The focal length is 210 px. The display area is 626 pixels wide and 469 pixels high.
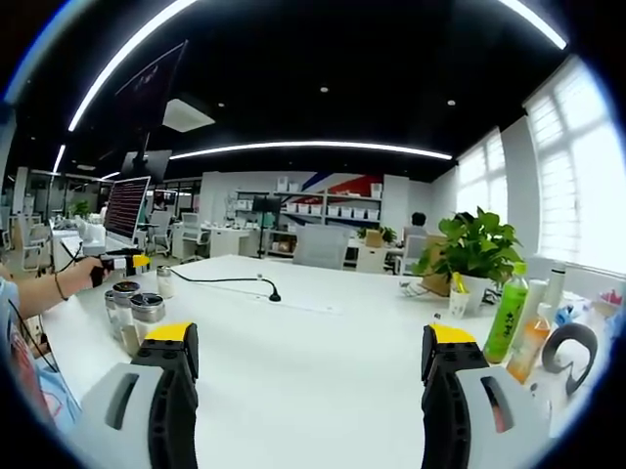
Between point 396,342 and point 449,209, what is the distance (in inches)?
173.08

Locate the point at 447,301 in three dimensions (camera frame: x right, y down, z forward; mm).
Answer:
(526, 265, 638)

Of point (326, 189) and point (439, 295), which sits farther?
point (326, 189)

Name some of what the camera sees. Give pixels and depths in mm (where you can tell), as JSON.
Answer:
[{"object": "green bottle", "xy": [508, 311]}, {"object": "plant", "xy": [474, 245], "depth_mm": 496}, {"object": "orange bottle", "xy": [529, 344]}]

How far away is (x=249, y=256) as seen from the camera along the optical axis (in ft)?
13.503

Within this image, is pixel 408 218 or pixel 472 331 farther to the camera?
pixel 408 218

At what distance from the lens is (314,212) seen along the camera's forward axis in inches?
205.47

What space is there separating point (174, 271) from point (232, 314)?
43.2cm

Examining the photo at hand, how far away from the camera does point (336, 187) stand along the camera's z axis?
520.1 cm

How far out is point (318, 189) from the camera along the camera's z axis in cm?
526.9

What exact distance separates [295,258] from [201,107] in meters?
2.626

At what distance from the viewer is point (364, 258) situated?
2920mm

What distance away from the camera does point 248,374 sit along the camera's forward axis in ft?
0.839

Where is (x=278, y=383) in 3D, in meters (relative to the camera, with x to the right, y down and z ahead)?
(-0.050, 0.227, 0.247)

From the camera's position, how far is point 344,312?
0.553 metres

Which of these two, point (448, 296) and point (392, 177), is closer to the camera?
point (448, 296)

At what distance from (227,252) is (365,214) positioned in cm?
331.9

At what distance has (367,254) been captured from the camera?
2.906 m
